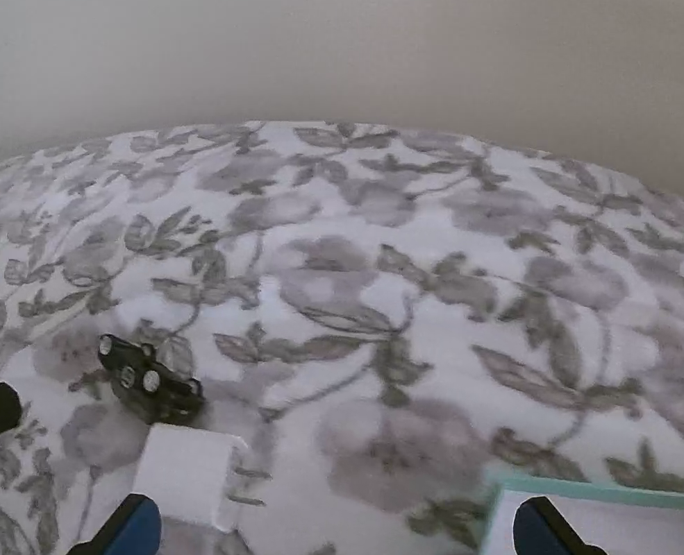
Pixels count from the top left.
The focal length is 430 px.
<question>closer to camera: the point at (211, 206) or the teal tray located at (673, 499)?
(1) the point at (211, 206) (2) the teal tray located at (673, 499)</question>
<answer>2</answer>
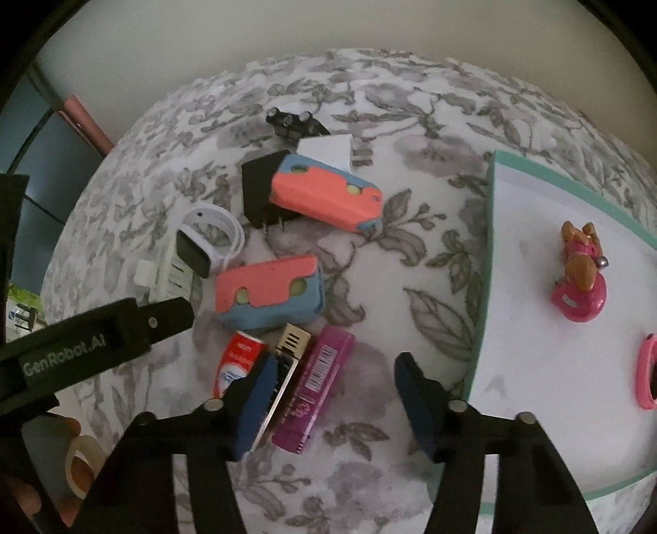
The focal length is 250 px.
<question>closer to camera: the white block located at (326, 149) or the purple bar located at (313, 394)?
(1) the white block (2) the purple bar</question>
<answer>2</answer>
